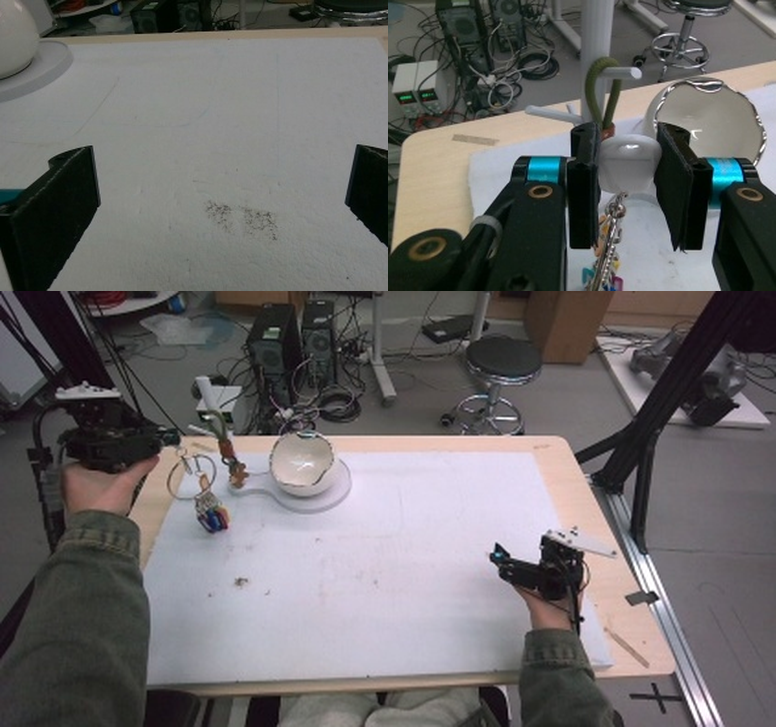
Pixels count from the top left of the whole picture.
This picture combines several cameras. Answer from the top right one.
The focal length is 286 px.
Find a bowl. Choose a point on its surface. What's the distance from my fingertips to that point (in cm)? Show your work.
Where the fingertips would meet: pixel (625, 149), depth ≈ 11.2 cm
Bowl: pixel (708, 116), depth ≈ 36.9 cm
Forward = object depth - fingertip depth = 36.9 - 11.2 = 25.7 cm
Right of the fingertips ≈ 13.2 cm
Down from the fingertips ≈ -2.7 cm
Distance = sqrt(forward^2 + right^2 + down^2) = sqrt(25.7^2 + 13.2^2 + (-2.7)^2) = 29.0 cm
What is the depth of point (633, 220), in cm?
33.0
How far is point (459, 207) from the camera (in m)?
0.35
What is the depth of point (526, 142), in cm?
39.7
